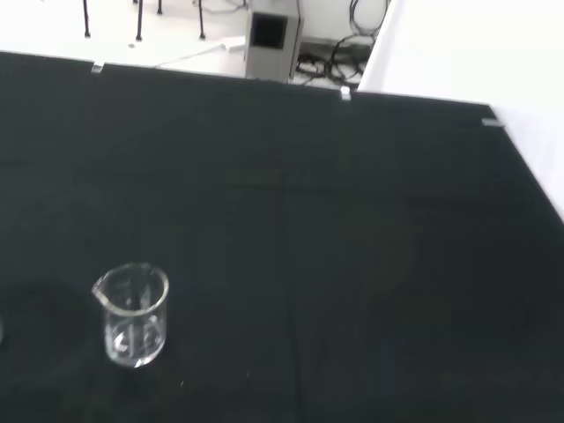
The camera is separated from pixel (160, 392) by 23 in.
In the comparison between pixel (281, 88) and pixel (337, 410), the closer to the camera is pixel (337, 410).
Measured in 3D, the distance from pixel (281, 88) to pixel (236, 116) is 6 in.
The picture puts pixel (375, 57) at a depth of 81 in.
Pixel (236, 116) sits 39 in from the camera.
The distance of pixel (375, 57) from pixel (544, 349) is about 61 in.
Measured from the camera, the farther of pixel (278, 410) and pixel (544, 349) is pixel (544, 349).
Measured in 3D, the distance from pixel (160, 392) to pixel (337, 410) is 8 in.
